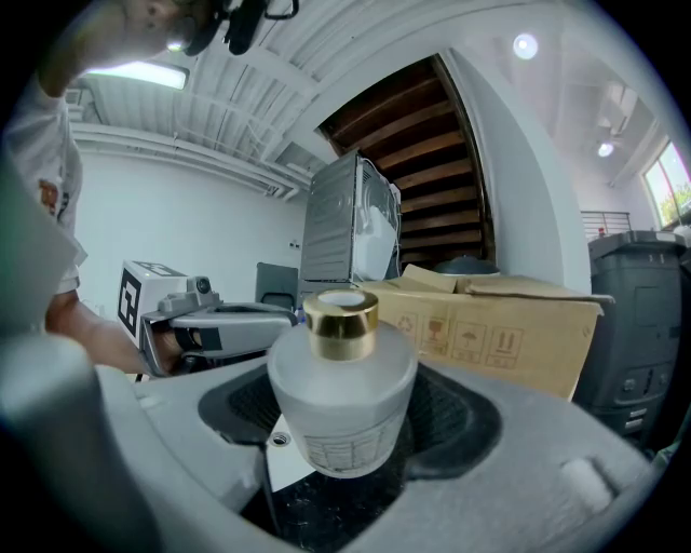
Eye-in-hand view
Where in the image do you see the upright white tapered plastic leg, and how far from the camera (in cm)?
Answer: upright white tapered plastic leg not visible
